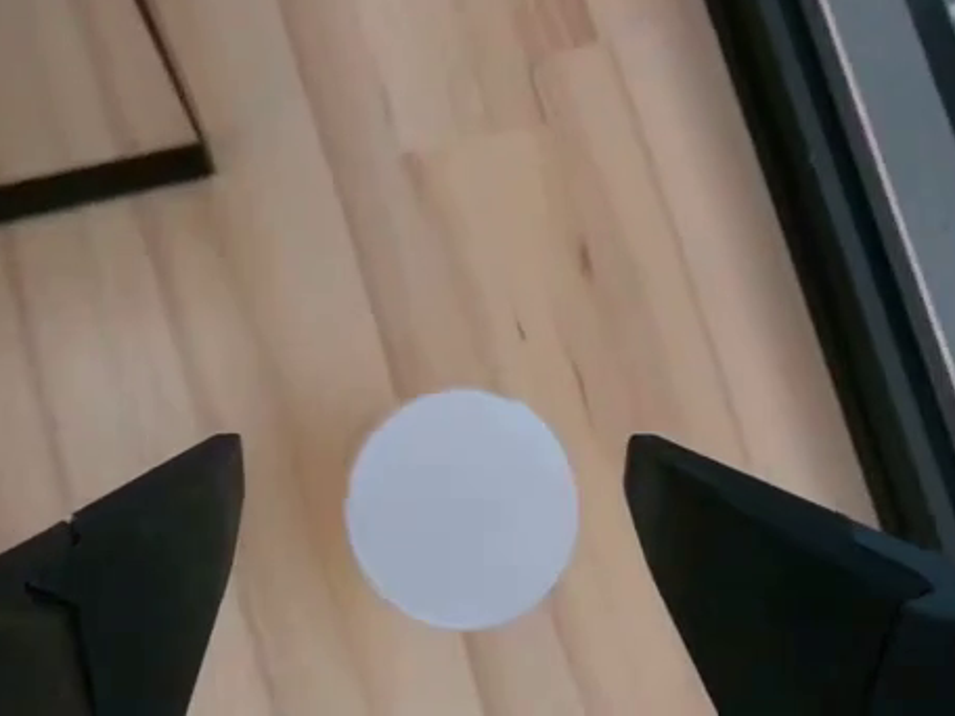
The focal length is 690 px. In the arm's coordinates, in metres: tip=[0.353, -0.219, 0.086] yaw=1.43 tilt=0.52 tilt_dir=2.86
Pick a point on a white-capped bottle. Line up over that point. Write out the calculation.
White-capped bottle: at (461, 509)
Going straight down, the gripper lands at: (423, 458)
Offset right in the image ≈ 0.007 m
Offset up in the image ≈ -0.009 m
Image right, in the arm's axes = (cos(yaw), sin(yaw)) = (cos(1.43), sin(1.43)) = (0.140, 0.990)
Image up, in the arm's axes = (-sin(yaw), cos(yaw)) = (-0.990, 0.140)
Move = offset right · image right + offset up · image up = 0.007 · (0.140, 0.990) + (-0.009) · (-0.990, 0.140) = (0.010, 0.006) m
Goal = tip + move = (0.353, -0.219) + (0.010, 0.006) = (0.363, -0.213) m
Length of the move = √(0.010² + 0.006²) = 0.012 m
Lined up to begin with (within 0.02 m)? 0.012 < 0.02, so yes
